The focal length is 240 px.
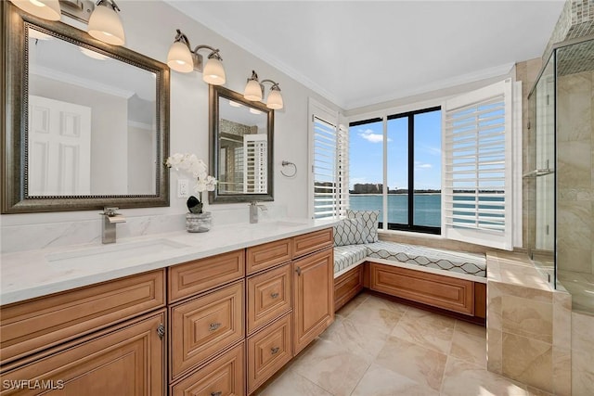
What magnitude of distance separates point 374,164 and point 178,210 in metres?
2.69

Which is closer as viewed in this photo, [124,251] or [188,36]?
[124,251]

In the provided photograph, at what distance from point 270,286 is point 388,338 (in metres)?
1.30

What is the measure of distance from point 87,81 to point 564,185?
3296 mm

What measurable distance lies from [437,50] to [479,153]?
1100mm

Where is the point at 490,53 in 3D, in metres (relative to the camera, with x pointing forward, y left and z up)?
(2.26, -1.82, 1.36)

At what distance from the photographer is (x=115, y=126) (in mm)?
1316

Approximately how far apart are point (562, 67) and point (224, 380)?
10.1ft

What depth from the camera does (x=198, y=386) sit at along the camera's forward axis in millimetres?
1070

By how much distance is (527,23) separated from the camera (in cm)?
186

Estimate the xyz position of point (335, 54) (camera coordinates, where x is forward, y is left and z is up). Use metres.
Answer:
(2.24, -0.36, 1.34)

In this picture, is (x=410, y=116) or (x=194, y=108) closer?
(x=194, y=108)

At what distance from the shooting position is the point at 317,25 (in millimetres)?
1839

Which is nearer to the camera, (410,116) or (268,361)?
(268,361)

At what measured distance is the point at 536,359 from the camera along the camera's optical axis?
1.55 metres

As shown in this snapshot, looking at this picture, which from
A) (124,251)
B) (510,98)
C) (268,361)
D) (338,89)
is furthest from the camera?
(338,89)

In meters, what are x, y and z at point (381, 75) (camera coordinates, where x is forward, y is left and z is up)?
(2.68, -0.94, 1.36)

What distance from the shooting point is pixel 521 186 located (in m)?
2.38

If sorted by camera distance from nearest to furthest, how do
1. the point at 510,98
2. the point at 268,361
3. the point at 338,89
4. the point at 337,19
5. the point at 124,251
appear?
the point at 124,251, the point at 268,361, the point at 337,19, the point at 510,98, the point at 338,89

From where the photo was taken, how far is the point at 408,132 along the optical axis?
3.13 metres

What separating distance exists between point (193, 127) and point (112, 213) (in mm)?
753

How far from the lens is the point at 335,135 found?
3.23 meters

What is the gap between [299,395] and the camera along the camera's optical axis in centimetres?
146
